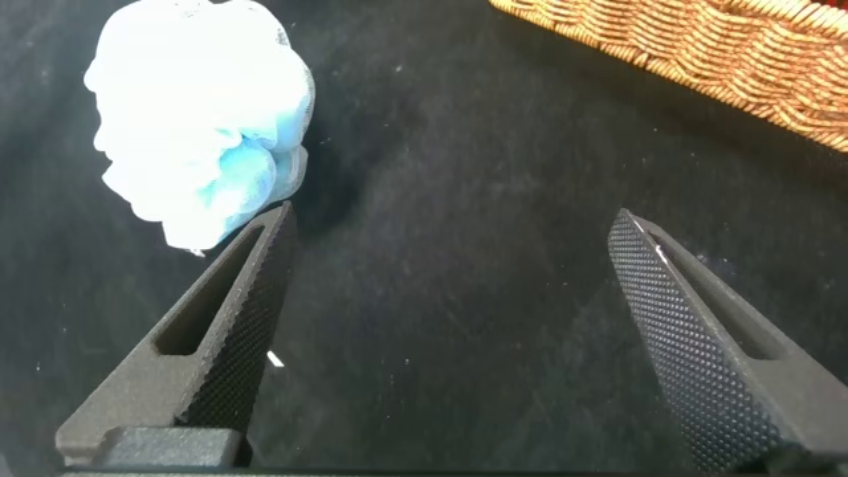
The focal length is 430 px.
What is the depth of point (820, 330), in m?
0.187
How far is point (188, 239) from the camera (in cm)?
27.9
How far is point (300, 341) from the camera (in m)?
0.262
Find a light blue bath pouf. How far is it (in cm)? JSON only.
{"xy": [199, 119], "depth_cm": 22.2}
